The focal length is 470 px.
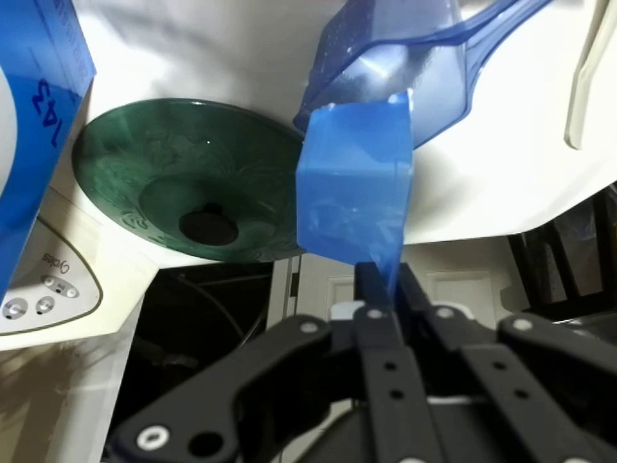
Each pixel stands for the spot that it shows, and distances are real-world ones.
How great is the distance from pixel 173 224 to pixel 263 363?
35.1cm

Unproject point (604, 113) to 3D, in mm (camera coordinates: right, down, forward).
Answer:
(214, -86, 346)

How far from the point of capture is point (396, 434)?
75 mm

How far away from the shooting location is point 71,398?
0.799m

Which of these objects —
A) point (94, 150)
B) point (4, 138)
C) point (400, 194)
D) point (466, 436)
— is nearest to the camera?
point (466, 436)

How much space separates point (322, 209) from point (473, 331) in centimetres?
6.8

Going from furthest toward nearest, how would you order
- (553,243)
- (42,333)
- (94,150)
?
(553,243)
(42,333)
(94,150)

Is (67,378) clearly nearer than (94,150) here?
No

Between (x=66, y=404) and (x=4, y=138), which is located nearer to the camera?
(x=4, y=138)

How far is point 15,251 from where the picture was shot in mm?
231

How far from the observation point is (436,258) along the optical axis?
5.098 feet

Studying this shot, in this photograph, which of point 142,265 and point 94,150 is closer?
point 94,150

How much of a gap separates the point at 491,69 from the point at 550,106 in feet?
0.210

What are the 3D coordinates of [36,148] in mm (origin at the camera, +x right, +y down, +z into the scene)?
(-140, -43, 242)

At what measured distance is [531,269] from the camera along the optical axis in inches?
53.97

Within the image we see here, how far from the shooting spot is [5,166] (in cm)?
21.5

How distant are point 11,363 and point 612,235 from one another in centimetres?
143.3

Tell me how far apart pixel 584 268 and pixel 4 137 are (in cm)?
153.5

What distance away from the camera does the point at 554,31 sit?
0.284 metres

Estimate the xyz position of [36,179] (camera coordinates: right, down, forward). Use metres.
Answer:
(-0.142, -0.027, 0.245)

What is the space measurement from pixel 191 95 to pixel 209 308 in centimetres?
241.2

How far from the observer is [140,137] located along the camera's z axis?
34.8 cm

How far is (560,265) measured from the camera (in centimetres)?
143.4
